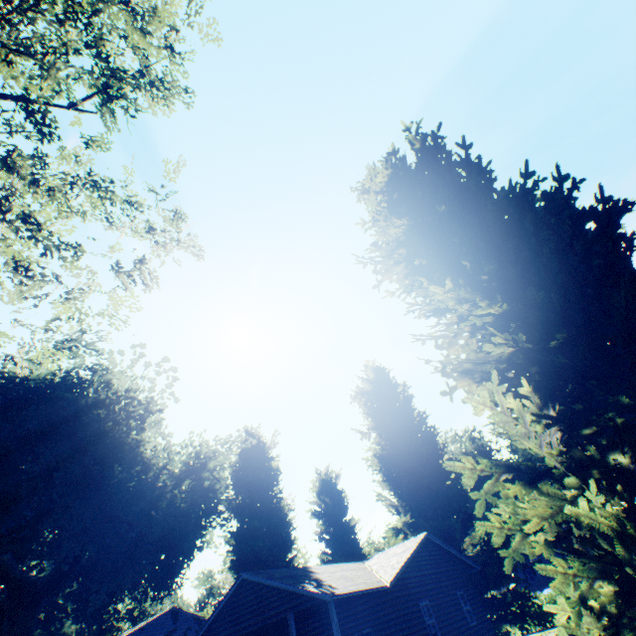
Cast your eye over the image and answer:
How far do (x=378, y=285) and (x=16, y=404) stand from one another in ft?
98.5

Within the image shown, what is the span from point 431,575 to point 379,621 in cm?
503

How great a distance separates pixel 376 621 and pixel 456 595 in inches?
280

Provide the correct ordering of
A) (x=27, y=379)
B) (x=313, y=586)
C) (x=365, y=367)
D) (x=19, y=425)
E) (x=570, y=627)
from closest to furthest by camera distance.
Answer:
(x=570, y=627)
(x=313, y=586)
(x=19, y=425)
(x=27, y=379)
(x=365, y=367)

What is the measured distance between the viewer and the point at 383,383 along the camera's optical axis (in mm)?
37344

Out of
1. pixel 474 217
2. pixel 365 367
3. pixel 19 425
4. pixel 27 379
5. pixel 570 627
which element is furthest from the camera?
pixel 365 367

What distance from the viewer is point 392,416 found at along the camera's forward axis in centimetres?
3375

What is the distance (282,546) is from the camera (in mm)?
26641

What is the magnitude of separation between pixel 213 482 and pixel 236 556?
248 inches

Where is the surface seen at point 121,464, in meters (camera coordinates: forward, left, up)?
(27.39, 16.91, -12.63)

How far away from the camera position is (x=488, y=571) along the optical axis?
21.8 metres

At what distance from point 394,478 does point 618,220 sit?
28162 millimetres

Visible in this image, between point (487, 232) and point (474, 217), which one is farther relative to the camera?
point (474, 217)

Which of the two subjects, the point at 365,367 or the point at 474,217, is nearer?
the point at 474,217

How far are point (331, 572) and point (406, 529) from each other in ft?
34.1

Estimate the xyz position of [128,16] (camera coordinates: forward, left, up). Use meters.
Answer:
(4.66, 2.77, 4.42)

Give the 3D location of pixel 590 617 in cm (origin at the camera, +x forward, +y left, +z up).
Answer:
(441, -378, -416)

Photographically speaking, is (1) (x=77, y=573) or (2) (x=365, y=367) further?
(2) (x=365, y=367)

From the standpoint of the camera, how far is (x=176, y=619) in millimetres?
35969

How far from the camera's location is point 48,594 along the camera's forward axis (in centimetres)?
2380

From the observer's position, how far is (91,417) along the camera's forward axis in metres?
22.9

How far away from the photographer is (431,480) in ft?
89.9

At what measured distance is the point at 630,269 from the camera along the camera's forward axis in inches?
219
